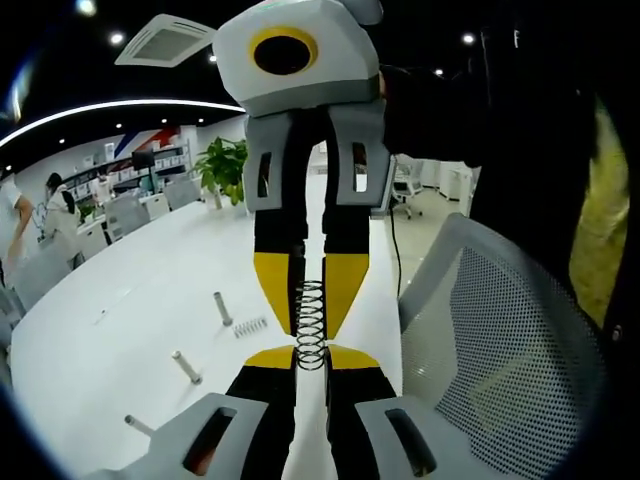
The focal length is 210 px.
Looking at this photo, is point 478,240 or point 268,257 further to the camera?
point 478,240

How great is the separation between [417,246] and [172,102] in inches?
213.63

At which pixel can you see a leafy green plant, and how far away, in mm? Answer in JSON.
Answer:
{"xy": [226, 165], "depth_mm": 680}

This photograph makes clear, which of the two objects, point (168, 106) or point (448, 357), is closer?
point (448, 357)

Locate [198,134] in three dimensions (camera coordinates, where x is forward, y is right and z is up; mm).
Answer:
(5421, -3844, 3736)

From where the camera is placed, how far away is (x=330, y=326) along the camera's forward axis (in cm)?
10.1

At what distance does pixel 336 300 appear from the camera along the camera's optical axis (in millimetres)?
98

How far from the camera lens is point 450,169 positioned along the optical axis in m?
3.618

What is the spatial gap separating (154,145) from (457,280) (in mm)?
6977

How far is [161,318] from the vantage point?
0.292 meters

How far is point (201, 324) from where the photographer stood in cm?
28.9

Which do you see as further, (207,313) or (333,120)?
(207,313)

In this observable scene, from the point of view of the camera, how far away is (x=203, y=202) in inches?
47.68

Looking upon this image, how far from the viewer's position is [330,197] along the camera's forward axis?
10.3 centimetres

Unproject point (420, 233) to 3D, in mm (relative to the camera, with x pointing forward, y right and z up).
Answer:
(2481, 1350, 191)

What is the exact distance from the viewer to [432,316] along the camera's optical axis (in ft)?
0.796

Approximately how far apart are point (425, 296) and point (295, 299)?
0.788 feet

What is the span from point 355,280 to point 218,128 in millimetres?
7253
